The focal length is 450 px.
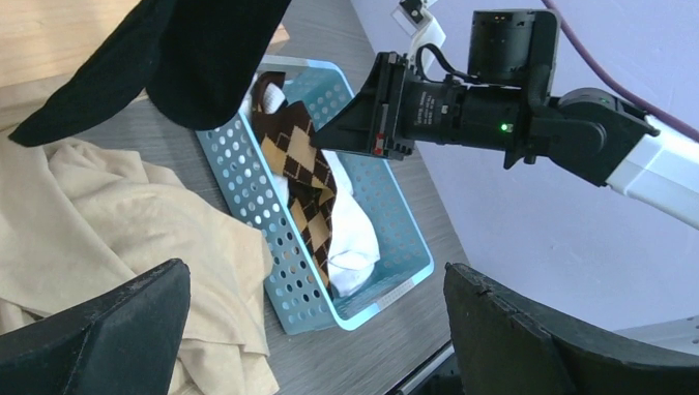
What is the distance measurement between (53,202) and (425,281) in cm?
52.7

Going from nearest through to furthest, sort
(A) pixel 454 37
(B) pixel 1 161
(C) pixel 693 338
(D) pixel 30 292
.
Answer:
(D) pixel 30 292 < (B) pixel 1 161 < (C) pixel 693 338 < (A) pixel 454 37

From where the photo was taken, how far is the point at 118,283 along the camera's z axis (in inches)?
11.50

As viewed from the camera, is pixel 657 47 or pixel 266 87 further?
pixel 657 47

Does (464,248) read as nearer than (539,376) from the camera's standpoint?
No

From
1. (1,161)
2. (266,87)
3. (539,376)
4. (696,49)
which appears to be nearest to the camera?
(539,376)

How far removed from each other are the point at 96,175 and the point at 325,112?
0.342 metres

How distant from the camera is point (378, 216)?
1.935 ft

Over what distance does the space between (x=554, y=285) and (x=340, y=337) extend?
45.1 cm

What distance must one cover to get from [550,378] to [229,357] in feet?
0.976

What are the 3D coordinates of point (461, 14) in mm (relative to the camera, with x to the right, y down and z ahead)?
(198, -326, 824)

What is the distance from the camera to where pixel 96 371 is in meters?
0.084

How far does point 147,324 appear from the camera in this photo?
0.358 ft

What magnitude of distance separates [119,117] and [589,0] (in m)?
0.693

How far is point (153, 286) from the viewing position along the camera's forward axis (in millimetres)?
114

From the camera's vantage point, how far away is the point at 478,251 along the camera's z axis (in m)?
0.847

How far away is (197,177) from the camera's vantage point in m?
0.453

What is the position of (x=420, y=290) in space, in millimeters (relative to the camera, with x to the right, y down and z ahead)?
(106, 140, 675)

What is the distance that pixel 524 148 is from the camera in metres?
0.386

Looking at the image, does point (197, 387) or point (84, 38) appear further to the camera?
point (84, 38)

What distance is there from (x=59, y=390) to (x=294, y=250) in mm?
342

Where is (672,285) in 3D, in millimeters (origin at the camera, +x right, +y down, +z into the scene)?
(482, 133, 687)

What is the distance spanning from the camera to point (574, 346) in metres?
0.077
